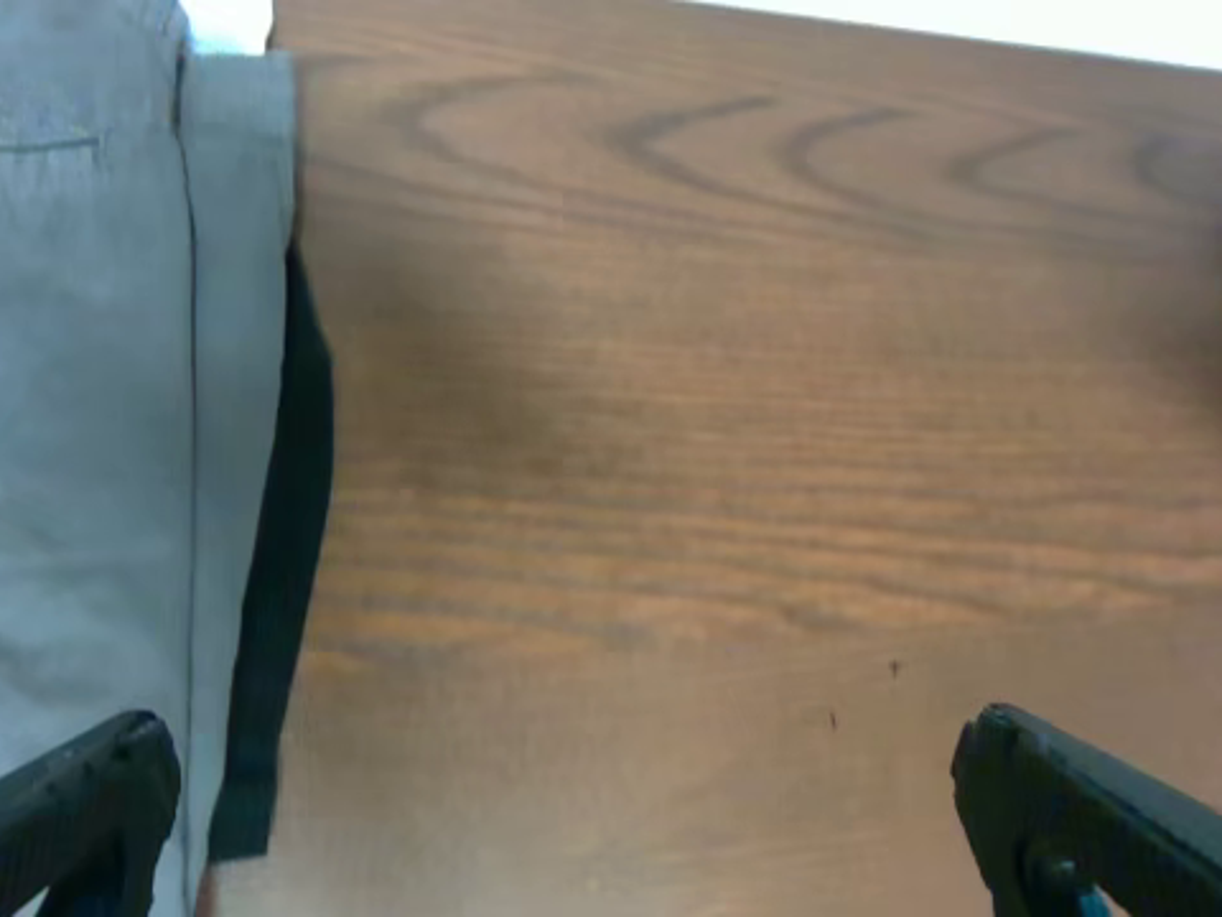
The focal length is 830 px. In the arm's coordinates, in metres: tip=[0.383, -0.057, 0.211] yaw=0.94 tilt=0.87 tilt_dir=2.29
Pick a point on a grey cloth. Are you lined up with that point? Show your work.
Grey cloth: at (16, 342)
Where the gripper would land if it went straight down: (411, 778)
Error right in the image: about -0.143 m
Error up in the image: about 0.132 m
Image right, in the arm's axes = (cos(yaw), sin(yaw)) = (cos(0.94), sin(0.94)) = (0.590, 0.808)
Image up, in the arm's axes = (-sin(yaw), cos(yaw)) = (-0.808, 0.590)
Move = error right * image right + error up * image up = -0.143 * (0.590, 0.808) + 0.132 * (-0.808, 0.590) = (-0.191, -0.038) m
Target = tip + move = (0.383, -0.057) + (-0.191, -0.038) = (0.192, -0.095) m
Length of the move = sqrt((-0.191)^2 + (-0.038)^2) = 0.195 m
Lined up (within 0.02 m)? 0.195 >= 0.02, so no
